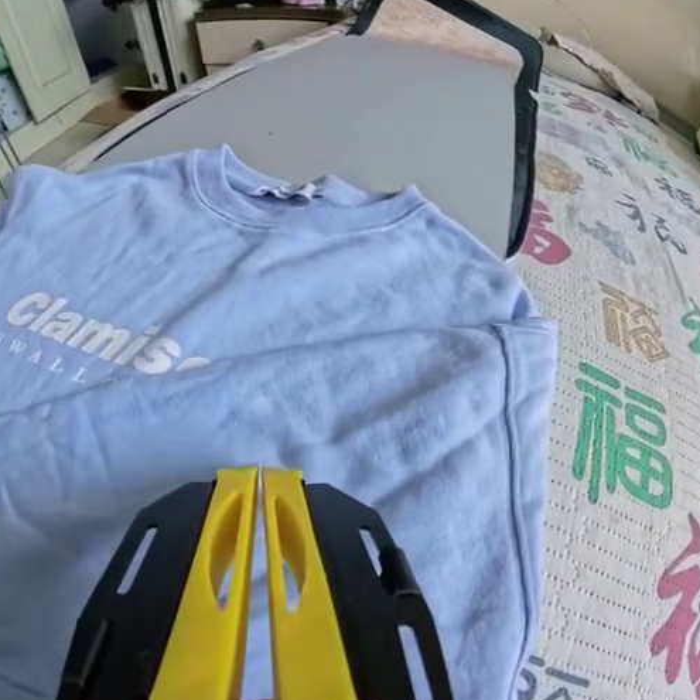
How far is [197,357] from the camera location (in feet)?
0.838

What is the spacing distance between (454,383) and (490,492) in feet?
0.226

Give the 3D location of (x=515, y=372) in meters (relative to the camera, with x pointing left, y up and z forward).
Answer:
(-0.110, -0.010, 0.260)

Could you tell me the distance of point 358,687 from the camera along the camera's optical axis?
0.049 metres

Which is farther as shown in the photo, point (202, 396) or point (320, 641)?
point (202, 396)

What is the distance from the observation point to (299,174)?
43.7 cm

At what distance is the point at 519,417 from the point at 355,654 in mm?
217

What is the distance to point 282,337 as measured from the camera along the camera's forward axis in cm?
27.4

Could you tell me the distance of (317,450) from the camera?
0.723 feet

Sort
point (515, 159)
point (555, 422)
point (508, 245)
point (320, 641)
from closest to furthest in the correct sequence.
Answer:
point (320, 641) → point (555, 422) → point (508, 245) → point (515, 159)

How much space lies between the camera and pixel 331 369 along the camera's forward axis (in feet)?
0.847

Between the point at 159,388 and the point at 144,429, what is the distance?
3.0 cm

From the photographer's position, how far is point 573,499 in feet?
0.815

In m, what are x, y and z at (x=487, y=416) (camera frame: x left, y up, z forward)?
(-0.085, -0.036, 0.239)

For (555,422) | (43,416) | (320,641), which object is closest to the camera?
(320,641)

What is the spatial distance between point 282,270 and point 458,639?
0.904 feet

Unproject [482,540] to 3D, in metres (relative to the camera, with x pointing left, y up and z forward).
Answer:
(-0.075, -0.095, 0.192)

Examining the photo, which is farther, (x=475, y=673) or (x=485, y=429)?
(x=485, y=429)

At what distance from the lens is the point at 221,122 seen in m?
0.547

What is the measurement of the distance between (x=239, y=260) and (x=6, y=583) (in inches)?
11.39

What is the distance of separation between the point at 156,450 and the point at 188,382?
5.0 centimetres

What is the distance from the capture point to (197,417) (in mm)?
226

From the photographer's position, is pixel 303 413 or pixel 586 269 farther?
pixel 586 269
